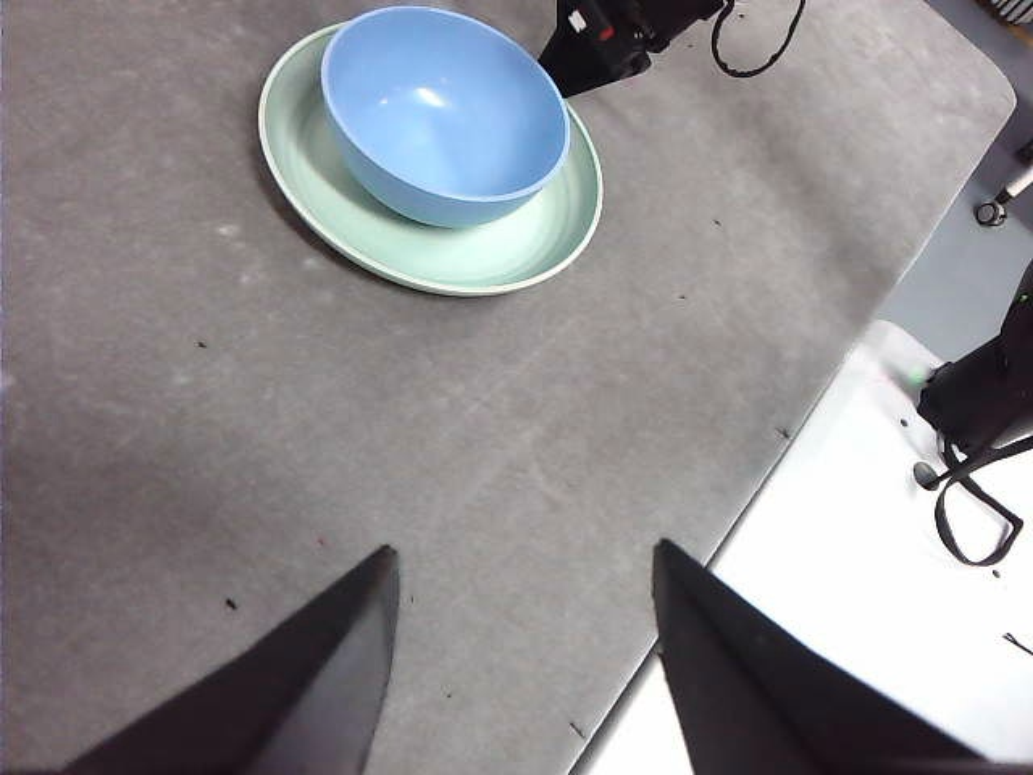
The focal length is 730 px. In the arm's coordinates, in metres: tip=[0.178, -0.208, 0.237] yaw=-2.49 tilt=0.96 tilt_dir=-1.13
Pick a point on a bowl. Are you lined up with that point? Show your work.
Bowl: pixel (444, 105)
Spot straight below the gripper: (376, 738)
Offset right in the image ≈ -0.002 m
Offset up in the image ≈ 0.352 m
Image right, in the arm's axes = (cos(yaw), sin(yaw)) = (cos(-2.49), sin(-2.49)) = (-0.795, -0.606)
Image up, in the arm's axes = (-sin(yaw), cos(yaw)) = (0.606, -0.795)
Move = offset right × image right + offset up × image up = -0.002 × (-0.795, -0.606) + 0.352 × (0.606, -0.795) = (0.215, -0.279) m
Goal = tip + move = (0.178, -0.208) + (0.215, -0.279) = (0.393, -0.487) m
Distance to move = √(0.215² + (-0.279)²) = 0.352 m
Lined up (within 0.02 m)? 0.352 ≥ 0.02, so no
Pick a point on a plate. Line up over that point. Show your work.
Plate: pixel (486, 260)
Spot straight below the gripper: (376, 738)
Offset right in the image ≈ 0.033 m
Offset up in the image ≈ 0.251 m
Image right, in the arm's axes = (cos(yaw), sin(yaw)) = (cos(-2.49), sin(-2.49)) = (-0.795, -0.606)
Image up, in the arm's axes = (-sin(yaw), cos(yaw)) = (0.606, -0.795)
Move = offset right × image right + offset up × image up = 0.033 × (-0.795, -0.606) + 0.251 × (0.606, -0.795) = (0.126, -0.220) m
Goal = tip + move = (0.178, -0.208) + (0.126, -0.220) = (0.304, -0.428) m
Distance to move = √(0.126² + (-0.220)²) = 0.254 m
Lined up before moving (within 0.02 m)? 0.254 ≥ 0.02, so no
